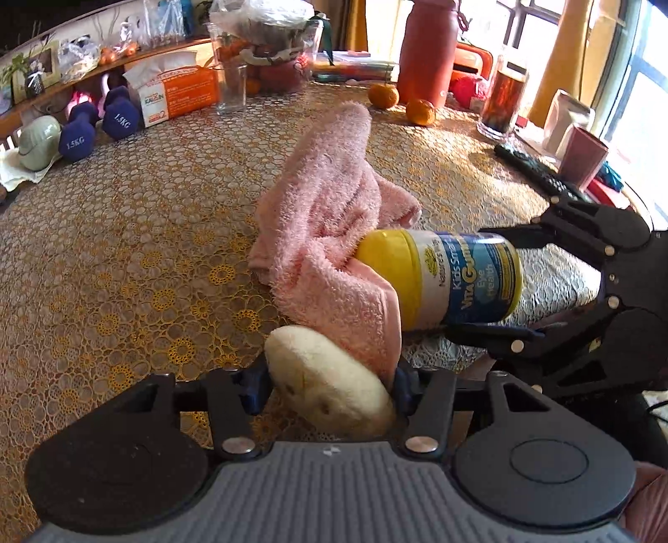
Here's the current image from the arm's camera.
* **the remote at x=539, y=171 depth from viewpoint (millimetres):** 363
* **the orange tissue box at x=180, y=92 distance from viewpoint (millimetres):** 379
* **nearest pick (the pink towel at x=330, y=217, the pink cup at x=583, y=157):** pink towel
* **line length the pink cup at x=583, y=157 to point x=135, y=240 (millimetres):** 588
* **which farther the red flask at x=426, y=50 or point x=136, y=62:** point x=136, y=62
* **point x=311, y=163 z-depth (millimetres):** 162
